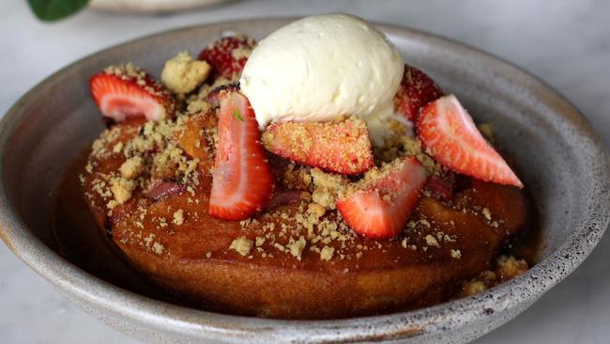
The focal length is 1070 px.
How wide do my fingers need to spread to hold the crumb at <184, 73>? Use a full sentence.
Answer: A grasp on the crumb at <184, 73> requires a jaw opening of about 19 millimetres.
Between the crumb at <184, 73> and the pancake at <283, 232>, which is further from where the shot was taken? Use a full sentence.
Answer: Of the pair the pancake at <283, 232> and the crumb at <184, 73>, the one farther out is the crumb.
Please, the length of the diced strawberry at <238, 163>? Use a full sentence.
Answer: End to end, the diced strawberry at <238, 163> spans about 41 millimetres.
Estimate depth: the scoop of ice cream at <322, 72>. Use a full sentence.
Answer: The depth of the scoop of ice cream at <322, 72> is 359 millimetres.
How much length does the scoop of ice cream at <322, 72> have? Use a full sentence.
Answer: At its longest, the scoop of ice cream at <322, 72> measures roughly 55 millimetres.
